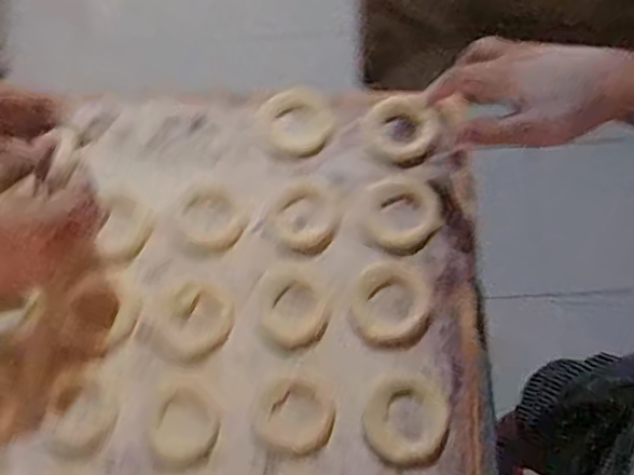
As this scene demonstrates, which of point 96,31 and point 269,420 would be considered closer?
point 269,420

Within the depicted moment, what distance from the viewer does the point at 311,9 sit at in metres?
2.162

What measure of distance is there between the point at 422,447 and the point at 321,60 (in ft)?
6.468

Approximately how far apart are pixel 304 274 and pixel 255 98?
0.605ft

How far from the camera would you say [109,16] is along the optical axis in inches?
87.43

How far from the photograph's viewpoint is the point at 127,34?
2.290 meters

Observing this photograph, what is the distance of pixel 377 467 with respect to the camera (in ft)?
1.638

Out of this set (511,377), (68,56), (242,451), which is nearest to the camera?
(242,451)

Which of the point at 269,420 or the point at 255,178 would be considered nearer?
the point at 269,420

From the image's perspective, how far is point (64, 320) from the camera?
21.80 inches

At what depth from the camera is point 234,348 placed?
544 millimetres

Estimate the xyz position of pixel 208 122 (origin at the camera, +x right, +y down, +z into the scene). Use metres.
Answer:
(-0.101, -0.107, 0.629)

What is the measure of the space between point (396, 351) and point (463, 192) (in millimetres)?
163

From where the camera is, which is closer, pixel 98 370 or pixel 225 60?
pixel 98 370

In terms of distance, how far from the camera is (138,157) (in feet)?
1.987

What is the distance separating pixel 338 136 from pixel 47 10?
1.798 metres

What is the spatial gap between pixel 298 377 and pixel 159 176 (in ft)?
0.720

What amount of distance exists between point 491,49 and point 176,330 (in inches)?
13.13

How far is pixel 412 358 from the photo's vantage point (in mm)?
531

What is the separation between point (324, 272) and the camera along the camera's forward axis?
0.565 meters

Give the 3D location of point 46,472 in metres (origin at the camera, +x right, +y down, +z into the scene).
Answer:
(-0.203, 0.177, 0.509)

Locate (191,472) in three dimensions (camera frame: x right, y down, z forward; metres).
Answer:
(-0.095, 0.177, 0.511)

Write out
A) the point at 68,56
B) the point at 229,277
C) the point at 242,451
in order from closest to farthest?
the point at 242,451
the point at 229,277
the point at 68,56
